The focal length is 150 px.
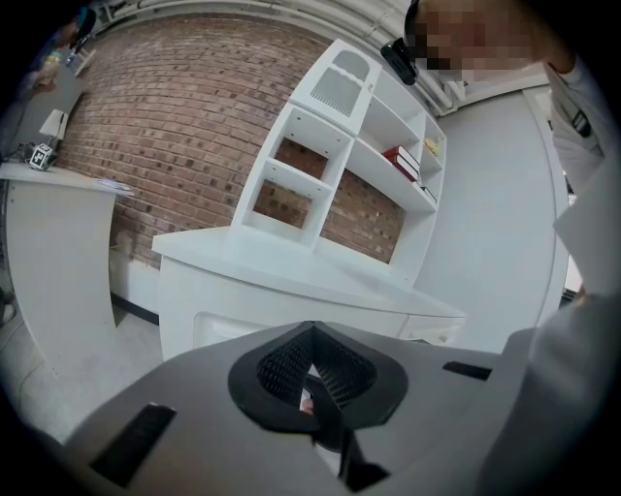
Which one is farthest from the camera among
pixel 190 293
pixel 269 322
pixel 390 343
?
pixel 269 322

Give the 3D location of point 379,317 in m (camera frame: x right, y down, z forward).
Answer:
(0.109, 0.109, 0.209)

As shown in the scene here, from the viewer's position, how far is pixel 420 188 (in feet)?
2.268

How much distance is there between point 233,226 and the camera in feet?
1.406

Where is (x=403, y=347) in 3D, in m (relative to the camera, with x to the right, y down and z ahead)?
(0.049, 0.052, 0.062)

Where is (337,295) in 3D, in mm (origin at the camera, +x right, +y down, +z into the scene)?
(32, 58, 173)

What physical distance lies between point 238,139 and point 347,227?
815 mm

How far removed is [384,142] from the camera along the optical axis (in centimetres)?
78.5

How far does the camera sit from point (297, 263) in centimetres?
24.7

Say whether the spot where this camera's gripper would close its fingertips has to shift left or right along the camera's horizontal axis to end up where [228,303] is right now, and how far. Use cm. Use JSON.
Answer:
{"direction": "left", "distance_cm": 9.3}

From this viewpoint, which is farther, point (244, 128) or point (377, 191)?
point (377, 191)

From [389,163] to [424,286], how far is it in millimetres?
998

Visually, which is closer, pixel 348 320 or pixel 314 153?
pixel 348 320

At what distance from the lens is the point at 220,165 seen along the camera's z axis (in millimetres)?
627

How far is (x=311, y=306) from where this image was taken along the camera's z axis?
16.5cm

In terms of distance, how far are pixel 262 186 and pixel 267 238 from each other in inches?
16.76

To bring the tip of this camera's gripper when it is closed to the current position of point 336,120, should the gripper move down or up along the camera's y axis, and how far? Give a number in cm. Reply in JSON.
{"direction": "up", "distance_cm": 54.6}

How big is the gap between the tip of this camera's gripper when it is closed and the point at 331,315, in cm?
7.6

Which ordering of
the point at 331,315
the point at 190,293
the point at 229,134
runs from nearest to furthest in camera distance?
the point at 190,293
the point at 331,315
the point at 229,134

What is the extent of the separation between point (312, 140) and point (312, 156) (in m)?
0.167

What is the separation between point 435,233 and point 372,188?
2.340ft

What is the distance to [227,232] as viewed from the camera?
297 millimetres

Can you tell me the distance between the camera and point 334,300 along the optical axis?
17.3cm

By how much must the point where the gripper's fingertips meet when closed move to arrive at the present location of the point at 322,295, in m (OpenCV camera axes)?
(0.005, 0.001, 0.056)

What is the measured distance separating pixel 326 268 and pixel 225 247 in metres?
0.204

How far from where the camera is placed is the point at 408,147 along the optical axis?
68.9 centimetres
